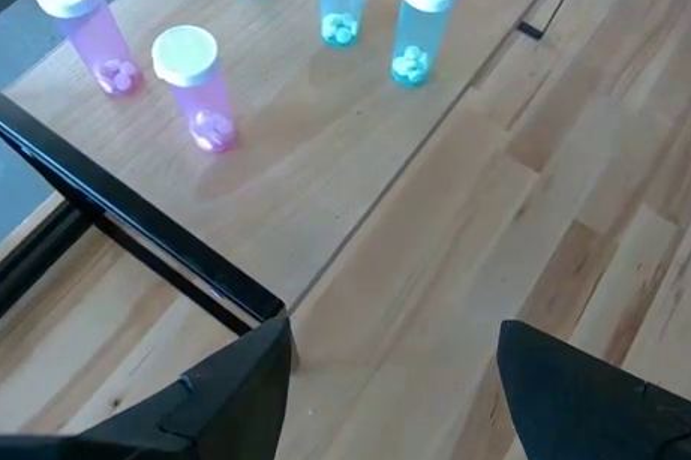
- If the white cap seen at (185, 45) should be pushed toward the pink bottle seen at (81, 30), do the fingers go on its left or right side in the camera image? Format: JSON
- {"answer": "right"}
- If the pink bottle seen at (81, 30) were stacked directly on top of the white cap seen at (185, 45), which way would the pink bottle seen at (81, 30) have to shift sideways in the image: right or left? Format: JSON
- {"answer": "right"}
